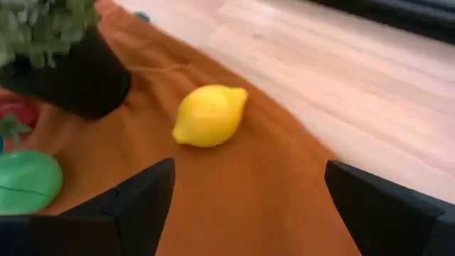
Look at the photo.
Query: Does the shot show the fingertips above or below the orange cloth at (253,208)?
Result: above
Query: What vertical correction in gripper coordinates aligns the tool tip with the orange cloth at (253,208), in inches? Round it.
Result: down 2 inches
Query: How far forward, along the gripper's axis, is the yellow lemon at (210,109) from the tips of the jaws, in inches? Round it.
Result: approx. 2 inches
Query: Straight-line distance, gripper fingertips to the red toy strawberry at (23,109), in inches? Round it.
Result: approx. 10 inches
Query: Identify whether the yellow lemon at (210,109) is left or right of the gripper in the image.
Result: left
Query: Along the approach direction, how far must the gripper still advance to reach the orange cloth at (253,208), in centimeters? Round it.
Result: approx. 3 centimeters
